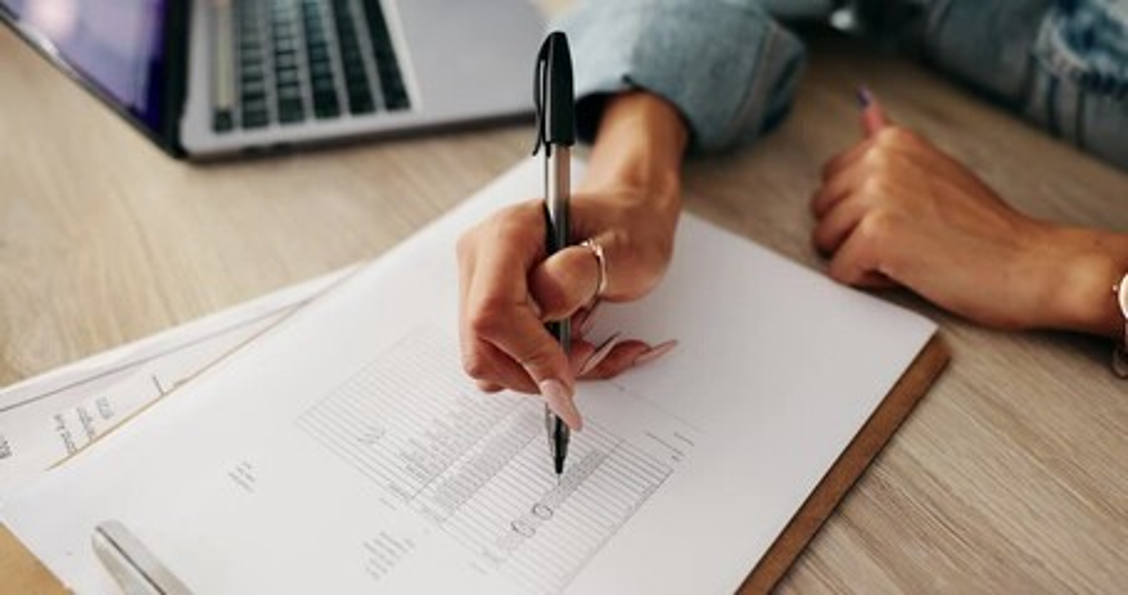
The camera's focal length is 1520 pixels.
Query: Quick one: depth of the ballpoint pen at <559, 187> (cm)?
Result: 48.8 cm.
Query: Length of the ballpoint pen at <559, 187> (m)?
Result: 0.138 m.
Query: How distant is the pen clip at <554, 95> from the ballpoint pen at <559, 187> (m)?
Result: 0.032 m.
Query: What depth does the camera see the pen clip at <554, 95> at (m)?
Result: 0.473 m.
